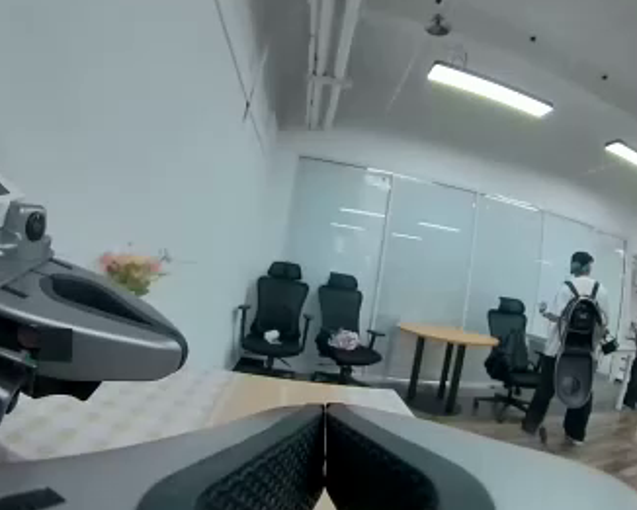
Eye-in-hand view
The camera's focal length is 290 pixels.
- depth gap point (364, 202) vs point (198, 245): 1.70m.
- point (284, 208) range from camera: 3.07m.
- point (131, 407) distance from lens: 0.55m.
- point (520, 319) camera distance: 2.68m.
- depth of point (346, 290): 2.93m.
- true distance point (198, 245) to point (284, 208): 1.70m.
